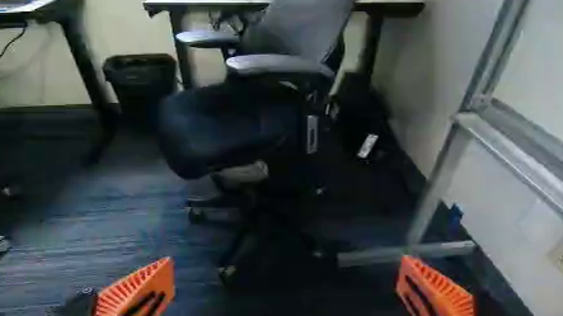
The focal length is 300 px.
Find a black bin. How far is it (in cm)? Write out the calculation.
Location: (144, 79)
Endpoints: (139, 55), (139, 131)
Size in the image = 131 − 55 = 76 px
Actual size ≈ 44.3 cm
Distance = focal length × actual size / size in the image = 300 × 44.3 / 76 = 174.9 cm
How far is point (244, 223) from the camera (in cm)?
123.0
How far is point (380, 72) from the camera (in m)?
1.83
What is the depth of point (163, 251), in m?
1.21
